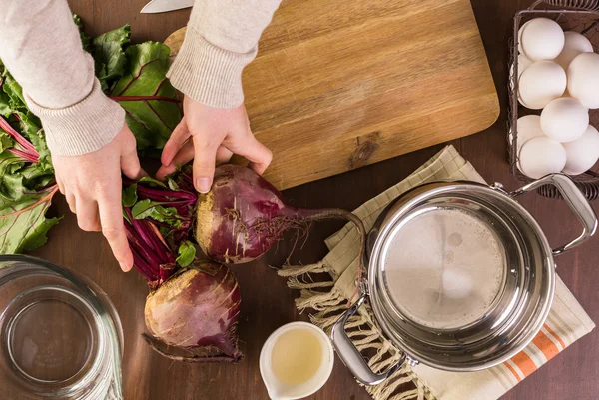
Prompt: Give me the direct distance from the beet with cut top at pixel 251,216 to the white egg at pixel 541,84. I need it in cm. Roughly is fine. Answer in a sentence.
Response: The estimated distance from the white egg at pixel 541,84 to the beet with cut top at pixel 251,216 is 31 centimetres.

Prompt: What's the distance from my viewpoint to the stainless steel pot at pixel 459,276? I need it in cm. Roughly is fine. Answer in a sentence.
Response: From where the picture was taken, the stainless steel pot at pixel 459,276 is about 81 centimetres away.

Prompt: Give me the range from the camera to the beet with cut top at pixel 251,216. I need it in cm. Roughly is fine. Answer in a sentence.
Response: The range from the camera to the beet with cut top at pixel 251,216 is 77 centimetres.

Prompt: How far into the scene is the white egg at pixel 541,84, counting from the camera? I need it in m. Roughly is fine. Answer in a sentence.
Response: Measured from the camera, the white egg at pixel 541,84 is 0.78 metres away.

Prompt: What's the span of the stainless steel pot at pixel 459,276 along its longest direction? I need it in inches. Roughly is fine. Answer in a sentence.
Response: The length of the stainless steel pot at pixel 459,276 is about 11 inches.

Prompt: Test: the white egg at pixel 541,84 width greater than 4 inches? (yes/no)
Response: No.

